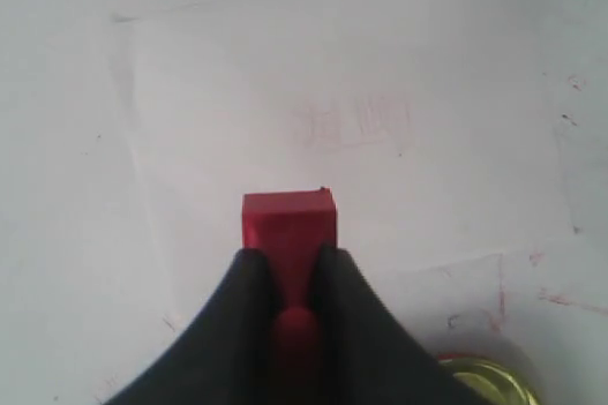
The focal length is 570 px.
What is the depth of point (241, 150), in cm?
19.8
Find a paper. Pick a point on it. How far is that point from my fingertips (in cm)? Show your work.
Where the fingertips would meet: at (292, 290), depth ≈ 12.0 cm
Paper: at (380, 83), depth ≈ 19.4 cm
Forward = object depth - fingertip depth = 19.4 - 12.0 = 7.4 cm
Right of the fingertips ≈ 3.1 cm
Down from the fingertips ≈ -5.1 cm
Total distance = sqrt(forward^2 + right^2 + down^2) = sqrt(7.4^2 + 3.1^2 + (-5.1)^2) = 9.5 cm
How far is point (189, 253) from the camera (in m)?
0.202
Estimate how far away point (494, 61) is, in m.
0.192
